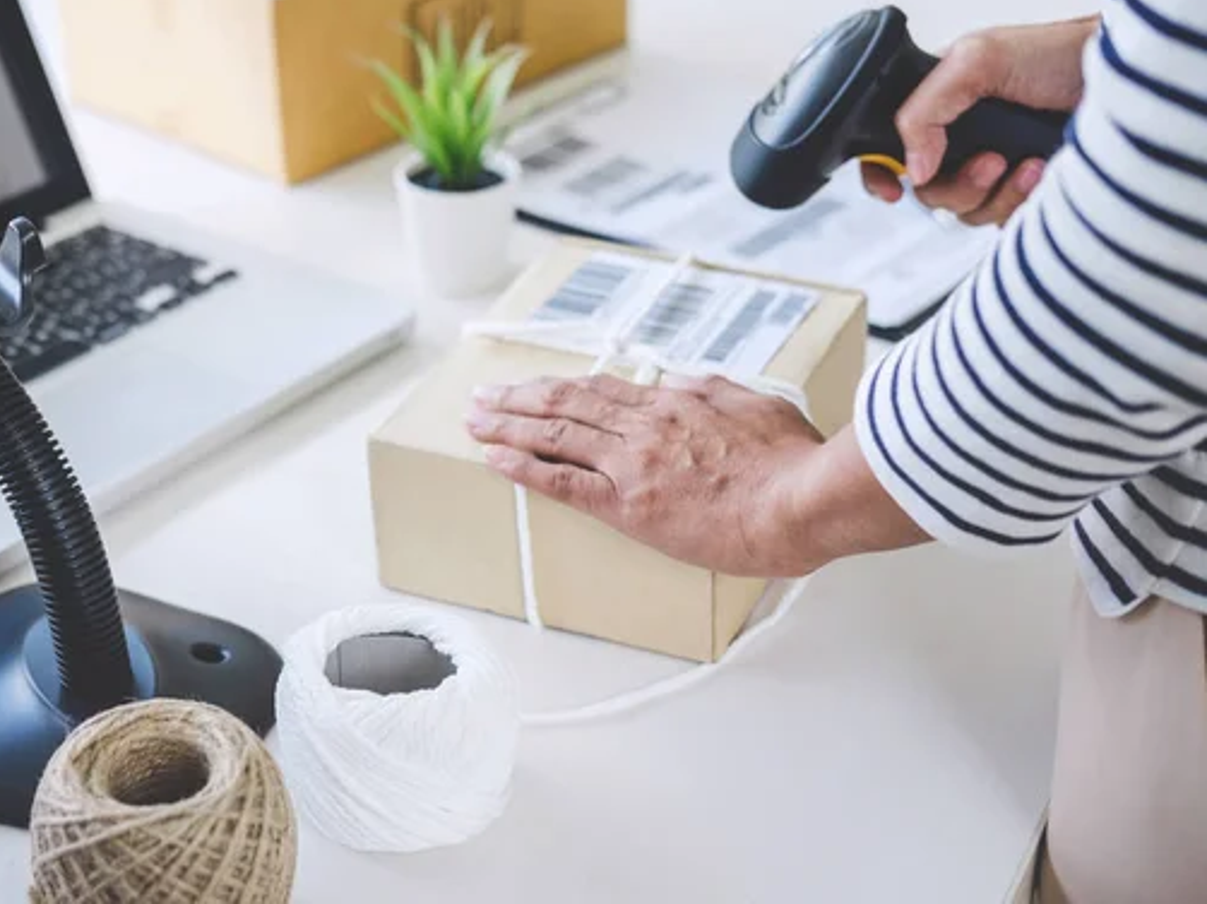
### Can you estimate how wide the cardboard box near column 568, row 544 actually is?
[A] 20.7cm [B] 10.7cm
A

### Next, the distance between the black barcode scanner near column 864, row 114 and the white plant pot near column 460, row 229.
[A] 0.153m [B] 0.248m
B

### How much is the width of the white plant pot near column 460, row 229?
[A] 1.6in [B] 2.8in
B

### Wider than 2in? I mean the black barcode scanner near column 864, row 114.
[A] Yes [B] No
A

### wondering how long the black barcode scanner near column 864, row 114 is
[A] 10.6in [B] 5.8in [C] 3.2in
B

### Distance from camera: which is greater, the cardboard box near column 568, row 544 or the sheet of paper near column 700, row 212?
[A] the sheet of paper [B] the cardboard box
A

